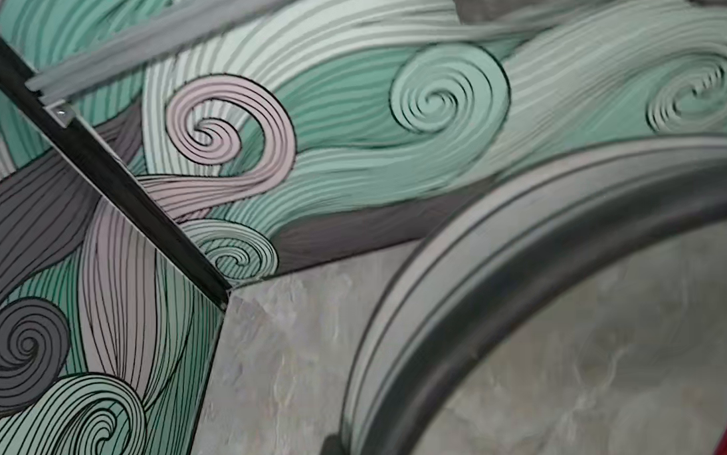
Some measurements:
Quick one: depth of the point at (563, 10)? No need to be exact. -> 467 mm
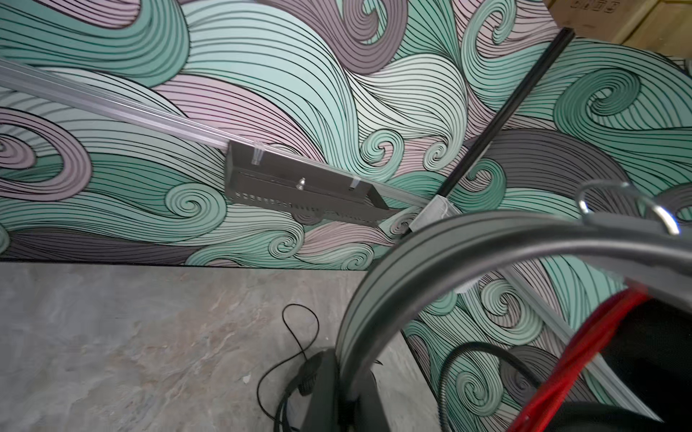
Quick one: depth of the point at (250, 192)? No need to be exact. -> 470 mm
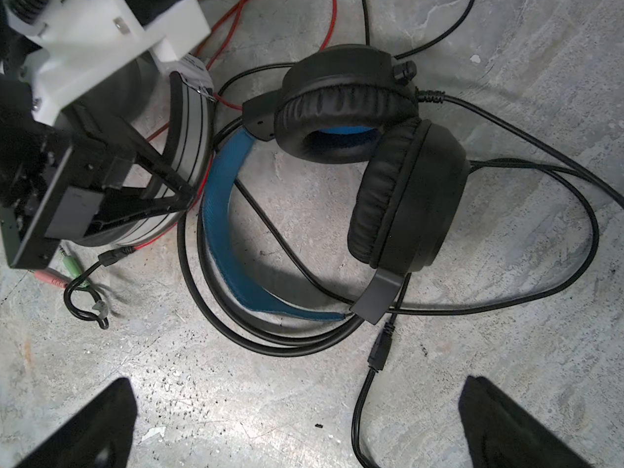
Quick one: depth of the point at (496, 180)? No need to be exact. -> 279 mm
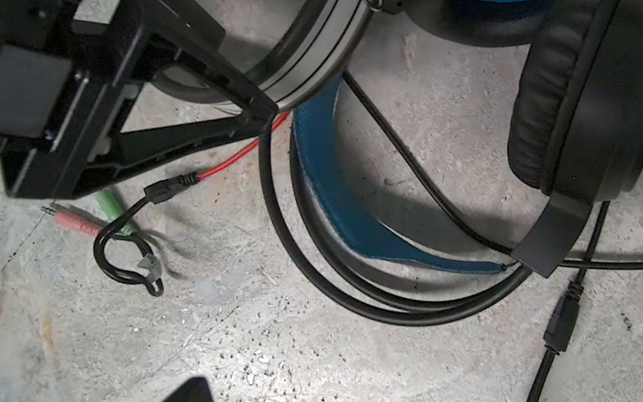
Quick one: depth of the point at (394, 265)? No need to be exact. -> 275 mm
